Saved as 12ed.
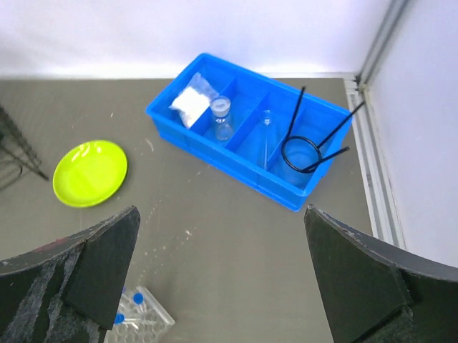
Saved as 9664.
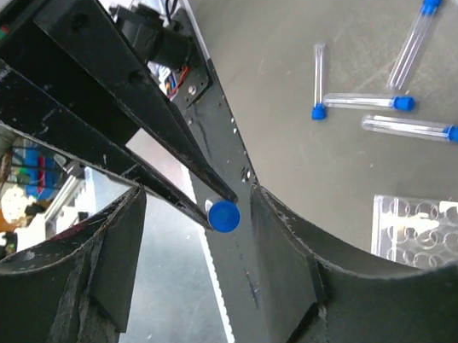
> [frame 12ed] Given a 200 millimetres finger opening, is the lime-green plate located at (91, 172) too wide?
no
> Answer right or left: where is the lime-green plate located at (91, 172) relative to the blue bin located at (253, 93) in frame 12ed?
left
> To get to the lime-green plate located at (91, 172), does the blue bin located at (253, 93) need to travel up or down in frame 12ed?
down
